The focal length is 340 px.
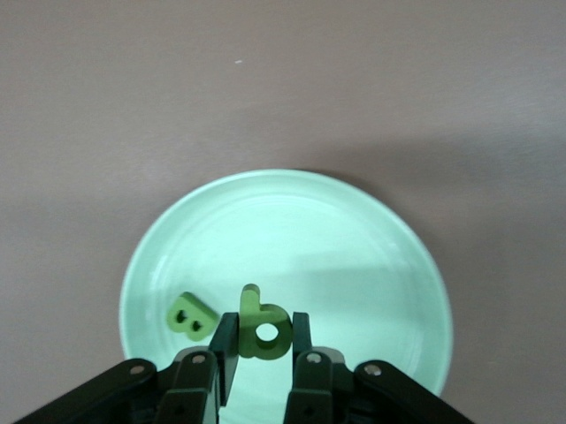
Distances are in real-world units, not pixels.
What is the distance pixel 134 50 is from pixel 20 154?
0.109 meters

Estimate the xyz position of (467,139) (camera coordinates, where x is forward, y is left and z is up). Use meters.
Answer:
(0.203, -0.108, 0.046)

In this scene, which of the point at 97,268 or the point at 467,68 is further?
the point at 97,268

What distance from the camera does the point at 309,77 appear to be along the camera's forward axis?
0.207m

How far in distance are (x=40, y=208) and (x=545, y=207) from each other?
33.0cm

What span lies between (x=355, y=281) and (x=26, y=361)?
0.255m

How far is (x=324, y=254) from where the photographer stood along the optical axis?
8.56 inches

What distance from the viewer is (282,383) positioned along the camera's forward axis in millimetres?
234

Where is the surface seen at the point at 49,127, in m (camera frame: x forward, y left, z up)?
(0.230, 0.160, 0.060)

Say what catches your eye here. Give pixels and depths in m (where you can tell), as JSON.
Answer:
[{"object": "green letter", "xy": [263, 326]}, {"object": "pale green plate", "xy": [380, 256], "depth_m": 0.209}]

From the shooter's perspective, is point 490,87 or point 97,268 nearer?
point 490,87

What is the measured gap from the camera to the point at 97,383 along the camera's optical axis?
102 mm

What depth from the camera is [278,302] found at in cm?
22.6

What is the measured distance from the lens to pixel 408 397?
0.097 metres

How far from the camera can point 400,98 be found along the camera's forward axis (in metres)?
0.203

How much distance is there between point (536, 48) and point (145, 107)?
23.5 centimetres

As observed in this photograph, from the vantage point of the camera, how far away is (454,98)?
0.656 ft

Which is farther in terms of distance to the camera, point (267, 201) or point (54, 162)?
point (54, 162)
